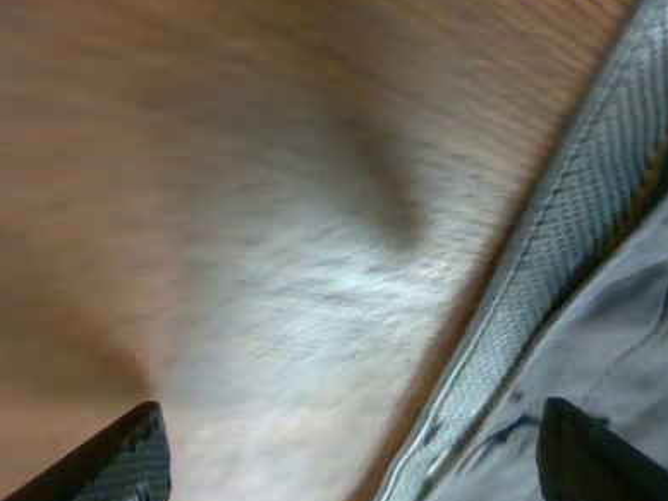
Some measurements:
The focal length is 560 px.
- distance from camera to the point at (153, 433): 9.2 cm
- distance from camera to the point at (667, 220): 11.9 cm
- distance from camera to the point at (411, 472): 14.9 cm
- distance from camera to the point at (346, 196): 9.2 cm
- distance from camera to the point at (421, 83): 8.4 cm
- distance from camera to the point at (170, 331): 9.8 cm
